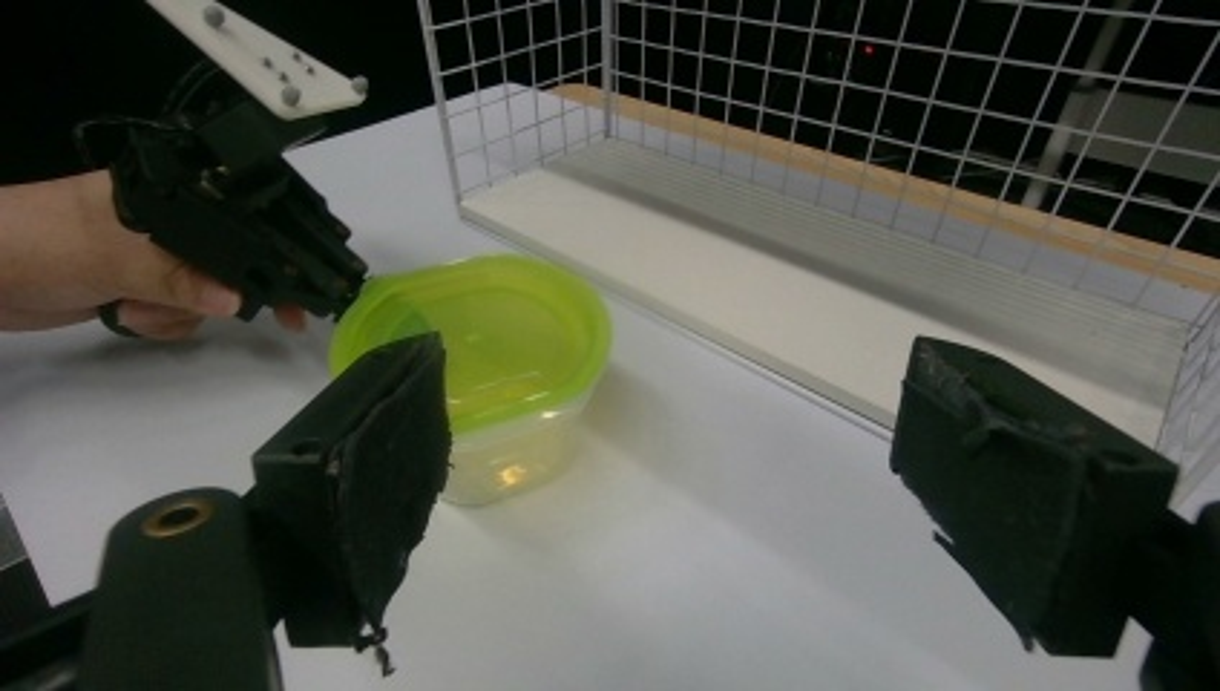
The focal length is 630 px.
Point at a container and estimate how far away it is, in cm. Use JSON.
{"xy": [519, 318], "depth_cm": 30.0}
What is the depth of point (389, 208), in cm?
44.9
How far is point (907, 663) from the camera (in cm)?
20.1
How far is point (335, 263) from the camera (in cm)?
29.1
